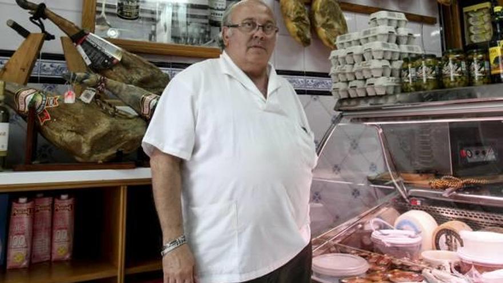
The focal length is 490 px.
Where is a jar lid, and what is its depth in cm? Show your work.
Location: (339, 264)
Edges: (312, 263), (369, 266)
Apparent span = √((369 − 312)² + (266 − 263)²) = 57 px
Real span ≈ 19.5 cm
Distance = focal length × real span / apparent span = 490 × 19.5 / 57 = 167.6 cm
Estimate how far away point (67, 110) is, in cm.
165.7
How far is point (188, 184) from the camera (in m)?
1.44
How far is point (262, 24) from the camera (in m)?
1.58
